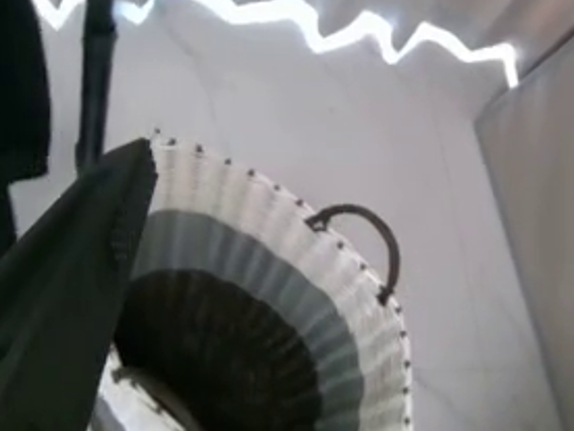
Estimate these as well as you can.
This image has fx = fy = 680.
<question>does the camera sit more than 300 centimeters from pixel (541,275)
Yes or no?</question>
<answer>No.</answer>
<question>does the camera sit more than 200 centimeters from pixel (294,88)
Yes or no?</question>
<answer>No.</answer>
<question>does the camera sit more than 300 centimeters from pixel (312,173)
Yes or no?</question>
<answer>No.</answer>
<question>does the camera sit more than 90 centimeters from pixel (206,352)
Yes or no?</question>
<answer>Yes.</answer>
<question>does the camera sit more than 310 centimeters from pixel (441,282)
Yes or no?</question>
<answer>No.</answer>
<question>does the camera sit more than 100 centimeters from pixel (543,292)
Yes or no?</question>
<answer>Yes.</answer>
